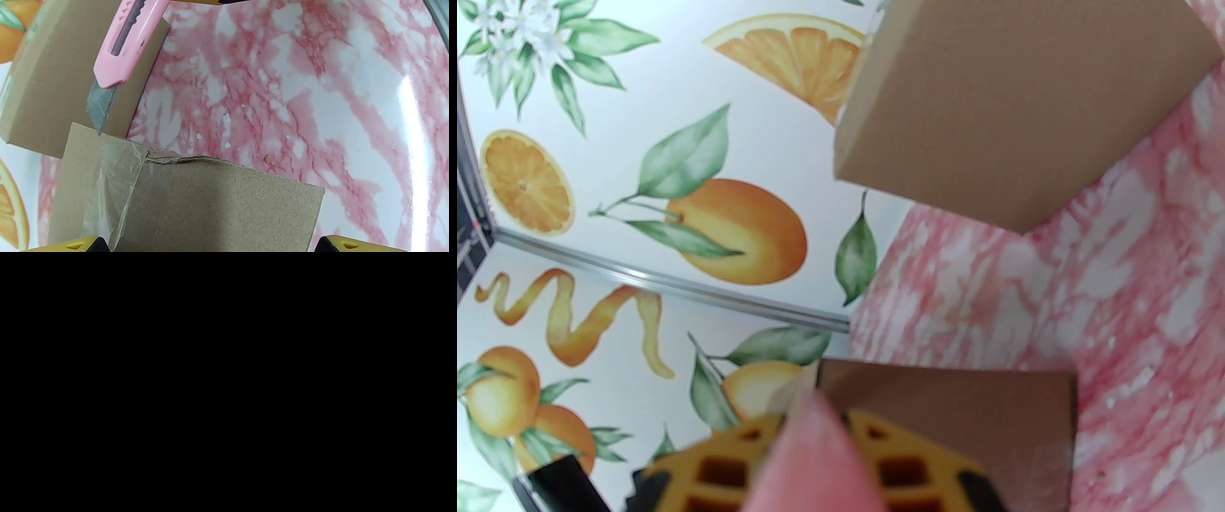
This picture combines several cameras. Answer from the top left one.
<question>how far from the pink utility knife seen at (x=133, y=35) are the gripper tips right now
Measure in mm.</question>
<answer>Roughly 95 millimeters.</answer>
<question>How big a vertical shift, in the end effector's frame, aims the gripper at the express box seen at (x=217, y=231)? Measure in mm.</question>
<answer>The express box seen at (x=217, y=231) is 12 millimeters up.</answer>
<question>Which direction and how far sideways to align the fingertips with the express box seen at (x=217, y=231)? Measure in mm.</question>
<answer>About 8 millimeters to the right.</answer>
